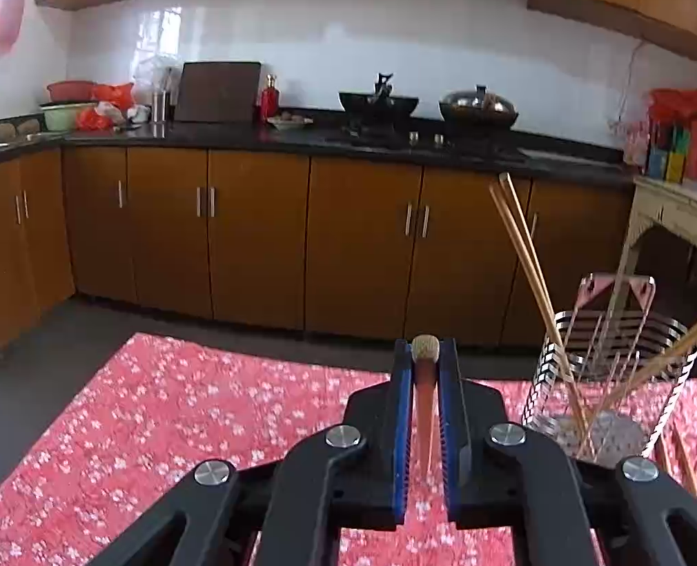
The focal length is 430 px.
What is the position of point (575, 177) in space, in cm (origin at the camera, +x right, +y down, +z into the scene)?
(76.1, -35.3, 126.6)

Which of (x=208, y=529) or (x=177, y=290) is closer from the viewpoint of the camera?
(x=208, y=529)

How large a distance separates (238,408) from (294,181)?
1.095 meters

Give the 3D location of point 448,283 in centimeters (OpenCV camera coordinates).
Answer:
(34.9, 0.3, 147.3)

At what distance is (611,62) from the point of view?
1532 mm

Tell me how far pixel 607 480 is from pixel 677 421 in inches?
17.58

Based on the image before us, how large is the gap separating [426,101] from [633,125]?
1040mm

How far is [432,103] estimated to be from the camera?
1.735m

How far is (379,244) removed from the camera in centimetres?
144.0

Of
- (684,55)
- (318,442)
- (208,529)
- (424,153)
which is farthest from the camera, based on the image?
(684,55)

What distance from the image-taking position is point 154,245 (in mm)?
1543

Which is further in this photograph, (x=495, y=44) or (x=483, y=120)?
(x=495, y=44)

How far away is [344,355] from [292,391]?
1.146 meters

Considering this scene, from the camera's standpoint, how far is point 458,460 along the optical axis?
2.80 inches

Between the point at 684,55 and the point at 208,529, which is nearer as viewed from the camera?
the point at 208,529

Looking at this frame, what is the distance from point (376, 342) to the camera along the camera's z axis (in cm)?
163.6

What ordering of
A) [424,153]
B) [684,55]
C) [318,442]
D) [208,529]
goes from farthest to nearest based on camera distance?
[684,55] > [424,153] > [318,442] > [208,529]

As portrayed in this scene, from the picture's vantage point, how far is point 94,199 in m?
1.502

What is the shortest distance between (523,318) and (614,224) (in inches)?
19.45

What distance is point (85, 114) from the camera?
1.624m

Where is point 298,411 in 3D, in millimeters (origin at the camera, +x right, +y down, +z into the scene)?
(-51, 123, 397)

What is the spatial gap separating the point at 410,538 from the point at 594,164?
178.0 centimetres

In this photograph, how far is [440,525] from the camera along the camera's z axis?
0.278m
